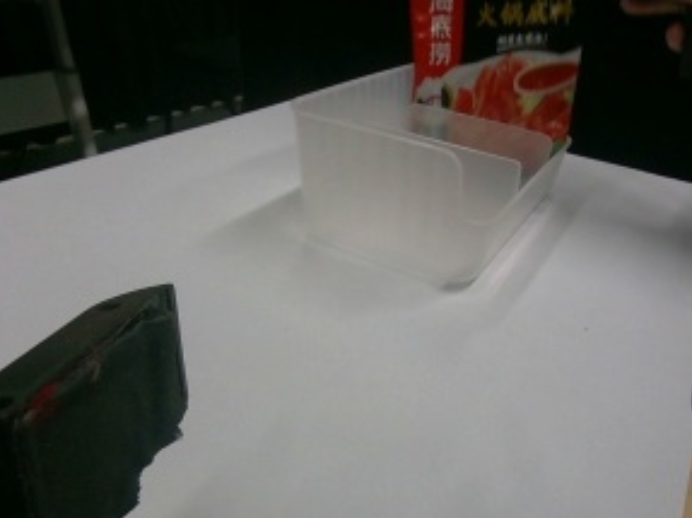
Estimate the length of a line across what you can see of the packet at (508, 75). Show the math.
Physical size ≈ 13.4 cm
Edges: (415, 75), (577, 75)
Size in the image = 577 - 415 = 162 px
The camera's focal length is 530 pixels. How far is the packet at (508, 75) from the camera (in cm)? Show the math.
Distance = focal length * physical size / size in the image = 530 * 13.4 / 162 = 43.8 cm
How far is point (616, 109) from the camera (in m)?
0.592
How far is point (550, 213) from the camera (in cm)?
44.0
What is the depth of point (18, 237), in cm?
34.6
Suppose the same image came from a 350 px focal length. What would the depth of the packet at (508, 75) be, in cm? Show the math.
Distance = focal length * physical size / size in the image = 350 * 13.4 / 162 = 29.0 cm
